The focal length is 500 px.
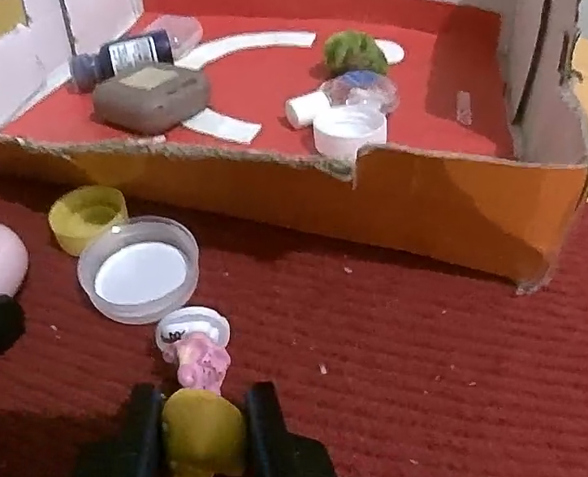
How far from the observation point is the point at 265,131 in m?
0.229

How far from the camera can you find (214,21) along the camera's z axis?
0.330 metres

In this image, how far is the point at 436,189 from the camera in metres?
0.139

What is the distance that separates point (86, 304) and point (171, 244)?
0.122 feet

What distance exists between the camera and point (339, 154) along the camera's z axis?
0.206 meters

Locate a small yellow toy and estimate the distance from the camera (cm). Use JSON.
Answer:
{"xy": [204, 436], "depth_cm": 10.0}

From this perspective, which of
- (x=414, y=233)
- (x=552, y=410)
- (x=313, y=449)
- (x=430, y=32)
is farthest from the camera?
(x=430, y=32)

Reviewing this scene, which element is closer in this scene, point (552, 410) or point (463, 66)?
point (552, 410)

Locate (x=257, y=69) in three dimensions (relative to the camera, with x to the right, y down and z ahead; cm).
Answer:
(-1.9, -9.8, 28.0)

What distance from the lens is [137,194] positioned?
7.30 inches

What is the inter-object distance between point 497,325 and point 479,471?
0.052 m

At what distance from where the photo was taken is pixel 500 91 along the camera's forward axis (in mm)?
262

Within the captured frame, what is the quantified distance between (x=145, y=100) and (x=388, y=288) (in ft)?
0.439

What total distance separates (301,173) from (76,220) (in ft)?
0.315

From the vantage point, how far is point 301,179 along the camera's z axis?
15.0 centimetres

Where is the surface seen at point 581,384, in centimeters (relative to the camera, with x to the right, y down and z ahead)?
(9.7, 4.5, 14.2)

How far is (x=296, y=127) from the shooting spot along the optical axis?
0.230 meters

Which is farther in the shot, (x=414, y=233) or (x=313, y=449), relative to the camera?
(x=414, y=233)
